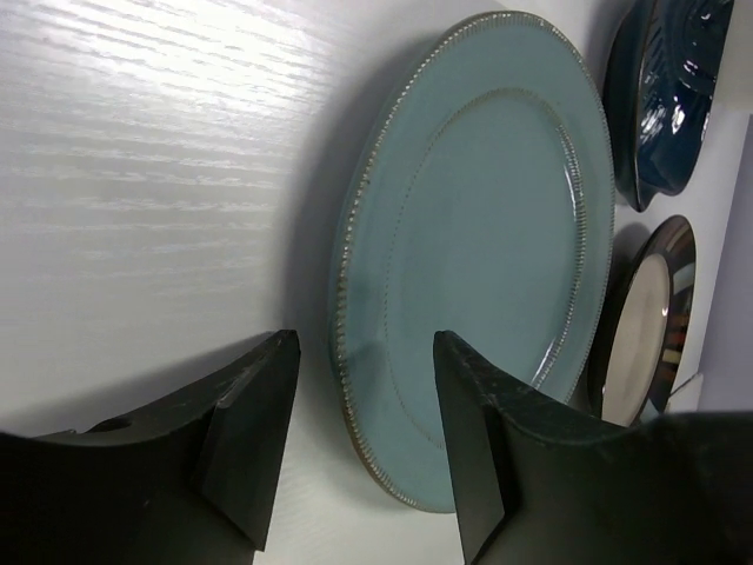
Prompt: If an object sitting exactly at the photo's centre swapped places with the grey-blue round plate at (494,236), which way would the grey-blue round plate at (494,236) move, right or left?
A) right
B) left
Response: B)

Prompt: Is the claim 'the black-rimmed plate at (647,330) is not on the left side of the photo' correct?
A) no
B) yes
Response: B)

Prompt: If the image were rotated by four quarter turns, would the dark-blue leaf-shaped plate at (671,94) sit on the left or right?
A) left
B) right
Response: B)

